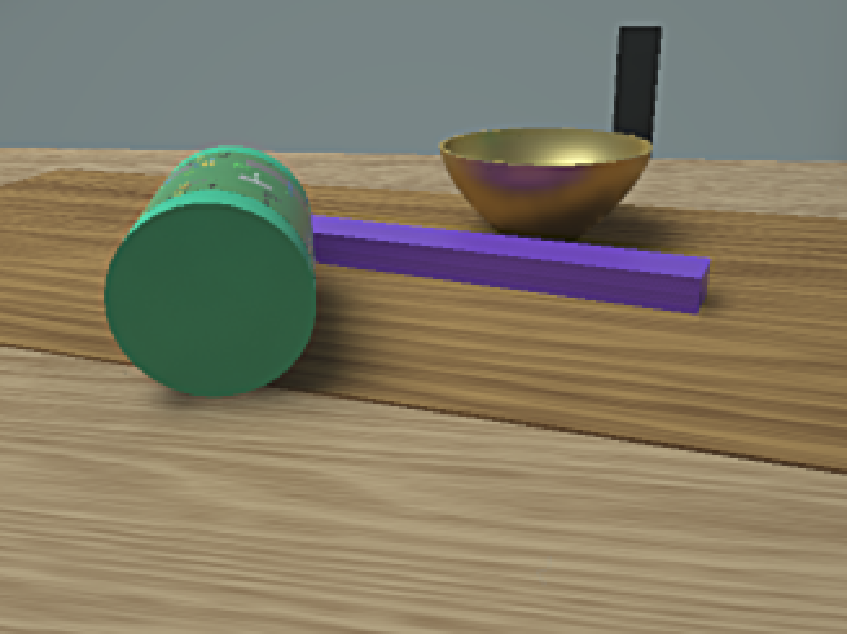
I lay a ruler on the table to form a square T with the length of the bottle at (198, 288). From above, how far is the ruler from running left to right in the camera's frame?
8°
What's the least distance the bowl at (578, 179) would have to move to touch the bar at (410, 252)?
19 mm
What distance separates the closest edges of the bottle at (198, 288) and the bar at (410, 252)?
9 mm
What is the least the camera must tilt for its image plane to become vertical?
22°
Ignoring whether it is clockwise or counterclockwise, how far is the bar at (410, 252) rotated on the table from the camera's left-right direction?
25°
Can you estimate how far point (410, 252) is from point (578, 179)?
78 mm
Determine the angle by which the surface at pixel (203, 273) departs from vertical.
0°
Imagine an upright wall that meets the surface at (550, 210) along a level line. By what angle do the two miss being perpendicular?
53°
